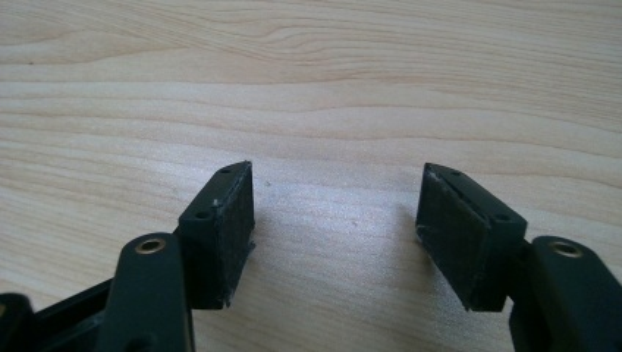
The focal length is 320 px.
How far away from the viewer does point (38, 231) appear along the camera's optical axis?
0.105 meters

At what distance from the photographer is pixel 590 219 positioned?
0.351 feet

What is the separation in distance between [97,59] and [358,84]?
0.120 meters

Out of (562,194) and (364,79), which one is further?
(364,79)

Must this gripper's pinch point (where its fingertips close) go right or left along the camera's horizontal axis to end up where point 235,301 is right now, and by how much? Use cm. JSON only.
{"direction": "left", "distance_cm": 3.1}

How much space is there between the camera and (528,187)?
113 millimetres

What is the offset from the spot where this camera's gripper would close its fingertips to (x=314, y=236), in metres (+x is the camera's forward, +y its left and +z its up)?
(-0.008, 0.007, -0.013)

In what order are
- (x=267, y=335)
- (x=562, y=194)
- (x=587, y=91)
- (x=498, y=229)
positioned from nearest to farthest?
(x=498, y=229), (x=267, y=335), (x=562, y=194), (x=587, y=91)

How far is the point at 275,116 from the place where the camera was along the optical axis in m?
0.129

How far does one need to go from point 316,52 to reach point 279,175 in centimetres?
6.8

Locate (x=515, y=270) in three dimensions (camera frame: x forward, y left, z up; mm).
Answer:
(66, -43, -20)

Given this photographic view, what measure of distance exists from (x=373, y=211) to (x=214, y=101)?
0.259 ft

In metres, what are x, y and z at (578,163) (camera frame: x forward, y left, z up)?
(0.118, -0.100, 0.005)

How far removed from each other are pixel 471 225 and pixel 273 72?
0.345 feet

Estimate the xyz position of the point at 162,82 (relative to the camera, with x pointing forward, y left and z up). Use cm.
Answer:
(13.8, 6.5, 4.1)

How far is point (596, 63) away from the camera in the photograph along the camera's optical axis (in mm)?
145

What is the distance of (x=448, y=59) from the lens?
0.146m

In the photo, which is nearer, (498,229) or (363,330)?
(498,229)

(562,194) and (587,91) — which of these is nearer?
(562,194)

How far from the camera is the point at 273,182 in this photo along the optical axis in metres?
0.114

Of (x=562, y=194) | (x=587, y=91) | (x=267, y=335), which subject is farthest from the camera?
(x=587, y=91)

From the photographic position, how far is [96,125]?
127 mm

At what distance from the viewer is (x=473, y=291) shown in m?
0.068

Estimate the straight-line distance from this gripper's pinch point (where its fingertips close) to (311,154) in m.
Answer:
0.018

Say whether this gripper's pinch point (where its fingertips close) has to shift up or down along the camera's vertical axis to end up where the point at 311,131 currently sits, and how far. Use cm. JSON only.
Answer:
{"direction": "up", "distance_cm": 2.4}

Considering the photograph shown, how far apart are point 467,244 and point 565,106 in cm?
10.4

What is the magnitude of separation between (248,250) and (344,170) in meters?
0.044
